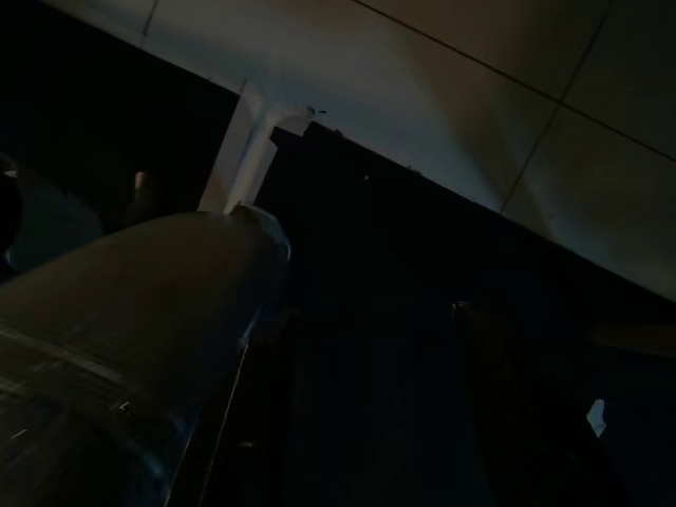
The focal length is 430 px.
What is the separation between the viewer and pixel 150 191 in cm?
55.1

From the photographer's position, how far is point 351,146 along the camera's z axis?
533 mm

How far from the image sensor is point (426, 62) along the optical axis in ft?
1.74

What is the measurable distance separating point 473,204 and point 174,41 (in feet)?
1.42

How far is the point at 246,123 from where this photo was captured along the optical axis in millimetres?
543

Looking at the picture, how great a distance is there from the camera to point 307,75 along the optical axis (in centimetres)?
53.4

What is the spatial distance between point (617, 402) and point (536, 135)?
364 mm

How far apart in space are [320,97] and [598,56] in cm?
34.5

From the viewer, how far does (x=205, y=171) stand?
55.1 centimetres

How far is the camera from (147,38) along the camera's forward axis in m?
0.54

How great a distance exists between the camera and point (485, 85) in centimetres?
53.3

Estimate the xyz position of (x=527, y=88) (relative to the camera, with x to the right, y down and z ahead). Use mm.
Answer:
(238, -202, 530)

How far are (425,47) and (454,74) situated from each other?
0.05 metres

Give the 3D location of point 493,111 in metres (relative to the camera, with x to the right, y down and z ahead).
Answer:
(0.197, -0.174, 0.535)

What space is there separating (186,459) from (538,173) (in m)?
0.56

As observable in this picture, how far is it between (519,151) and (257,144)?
0.33m

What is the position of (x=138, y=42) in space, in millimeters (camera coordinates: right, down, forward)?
(-255, -265, 543)

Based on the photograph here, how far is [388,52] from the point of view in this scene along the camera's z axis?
531 millimetres
